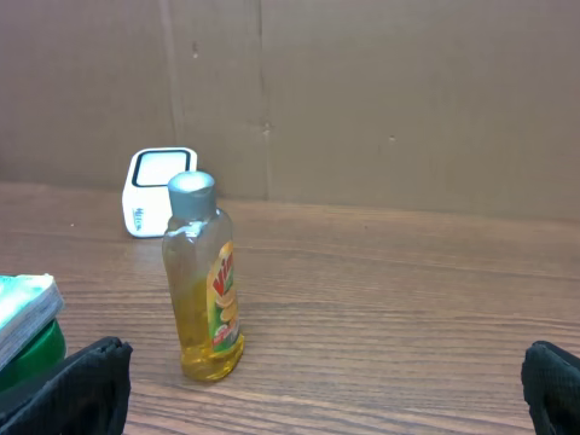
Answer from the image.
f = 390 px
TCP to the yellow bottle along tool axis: 16.5 cm
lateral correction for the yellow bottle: Left: 9.7 cm
